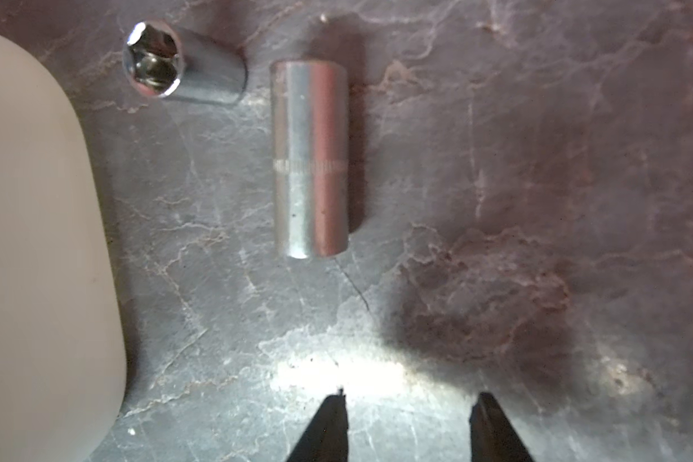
Operator: With x counting up from the image's left edge, would assigning the short shiny socket at (x=185, y=64)'s x to the longer silver socket at (x=310, y=157) by mistake give an x that is too large or too small?
Options: too large | too small
Robot: too small
Operator: If a divider is placed between the longer silver socket at (x=310, y=157) and the short shiny socket at (x=185, y=64), on which side of it in the image does the short shiny socket at (x=185, y=64) end up, left or right?
Options: right | left
Robot: left
Operator: If you cropped rows off the bottom of the photo one at a time, which of the longer silver socket at (x=310, y=157) or the short shiny socket at (x=185, y=64) would disappear first?
Options: the short shiny socket | the longer silver socket
Robot: the longer silver socket
